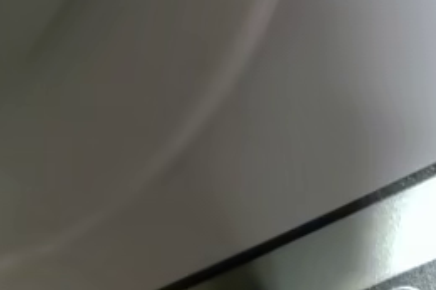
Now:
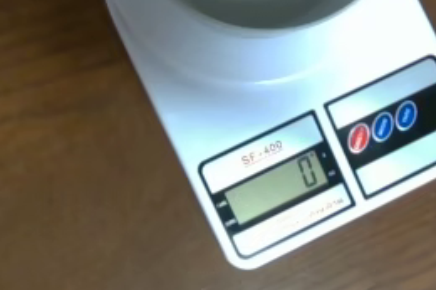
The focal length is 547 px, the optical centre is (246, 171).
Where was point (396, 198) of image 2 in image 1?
out of view
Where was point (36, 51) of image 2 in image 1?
out of view
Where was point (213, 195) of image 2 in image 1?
out of view
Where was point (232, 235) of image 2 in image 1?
out of view
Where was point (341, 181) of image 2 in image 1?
out of view
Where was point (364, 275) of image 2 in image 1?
out of view
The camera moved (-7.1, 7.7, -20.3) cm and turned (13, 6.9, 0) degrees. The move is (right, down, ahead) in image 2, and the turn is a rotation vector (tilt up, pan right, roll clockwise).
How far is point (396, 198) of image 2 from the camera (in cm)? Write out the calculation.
Match in image 1: out of view, so can't triangulate
Estimated depth ≈ 30.7 cm
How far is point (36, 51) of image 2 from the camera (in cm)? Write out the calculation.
Match in image 1: out of view, so can't triangulate
Estimated depth ≈ 29.7 cm
